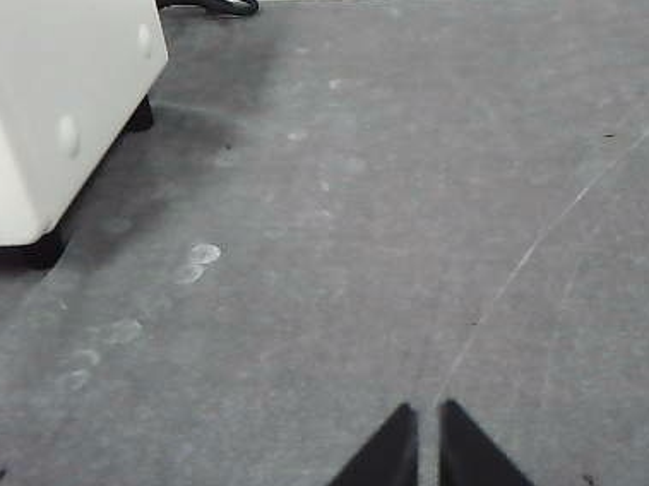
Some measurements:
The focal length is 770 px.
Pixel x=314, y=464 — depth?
10.3 inches
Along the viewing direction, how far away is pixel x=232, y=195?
16.4 inches
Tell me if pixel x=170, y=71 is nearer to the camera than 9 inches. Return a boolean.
False
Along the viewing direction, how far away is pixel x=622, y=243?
13.6 inches
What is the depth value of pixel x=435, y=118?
18.6 inches
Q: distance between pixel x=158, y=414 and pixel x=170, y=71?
13.4 inches
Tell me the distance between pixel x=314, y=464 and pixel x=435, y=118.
10.6 inches
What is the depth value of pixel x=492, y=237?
14.2 inches
